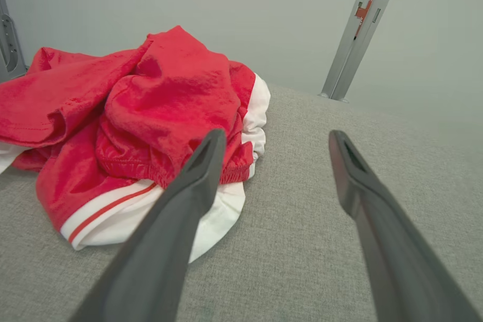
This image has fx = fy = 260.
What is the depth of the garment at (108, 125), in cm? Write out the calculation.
Physical size ~ 17.1 cm
Endpoints: (56, 229), (155, 34)
Size in the image = sqrt((155 - 56)**2 + (229 - 34)**2) = 219 px
Depth = focal length * physical size / size in the image = 260 * 17.1 / 219 = 20.3 cm
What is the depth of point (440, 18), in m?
0.626
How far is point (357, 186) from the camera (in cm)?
7.9
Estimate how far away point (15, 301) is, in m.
0.141
